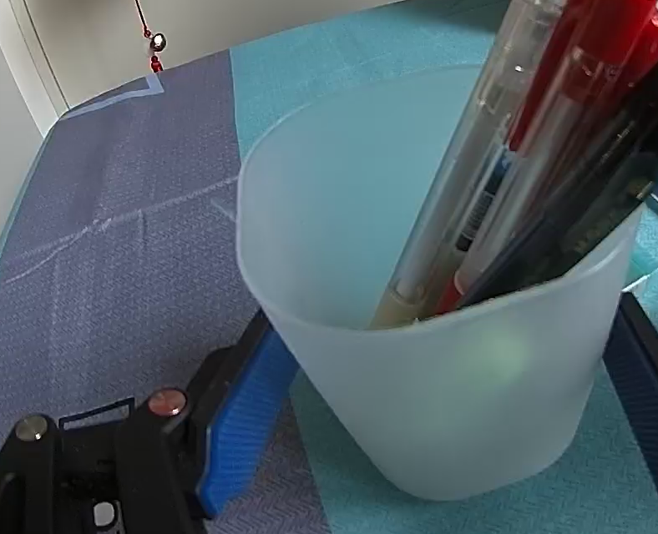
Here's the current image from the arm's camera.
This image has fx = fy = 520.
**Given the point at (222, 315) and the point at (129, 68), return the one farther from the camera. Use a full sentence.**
Of the point at (222, 315) and the point at (129, 68), the one with the larger depth is the point at (129, 68).

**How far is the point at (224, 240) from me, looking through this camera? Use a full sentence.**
In camera coordinates, the point at (224, 240) has a depth of 23.2 cm.

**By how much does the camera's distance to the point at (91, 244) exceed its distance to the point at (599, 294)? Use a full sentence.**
The additional distance from the camera to the point at (91, 244), beyond the point at (599, 294), is 18.2 cm.

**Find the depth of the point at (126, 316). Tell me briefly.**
The scene depth at the point at (126, 316) is 21.5 cm.

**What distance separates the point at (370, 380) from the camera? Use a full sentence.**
The range from the camera to the point at (370, 380) is 8.2 cm.

